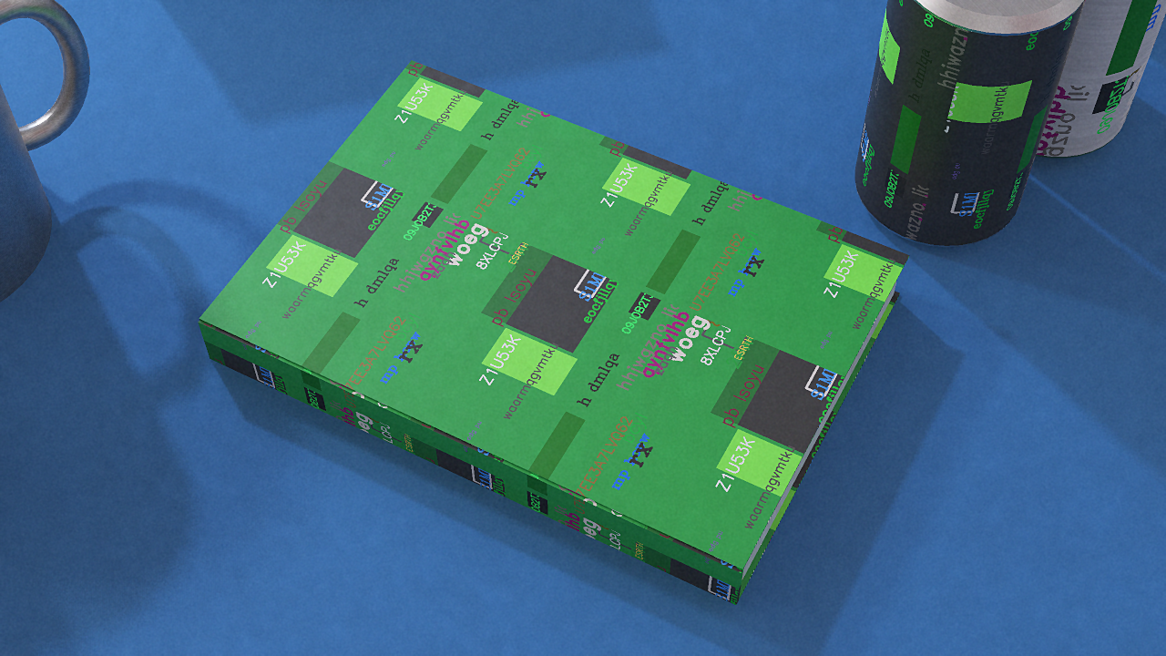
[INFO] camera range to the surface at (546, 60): 71.3 cm
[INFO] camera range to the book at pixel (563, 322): 60.2 cm
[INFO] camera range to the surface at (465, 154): 65.0 cm
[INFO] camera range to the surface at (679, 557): 55.8 cm
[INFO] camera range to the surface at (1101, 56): 62.8 cm
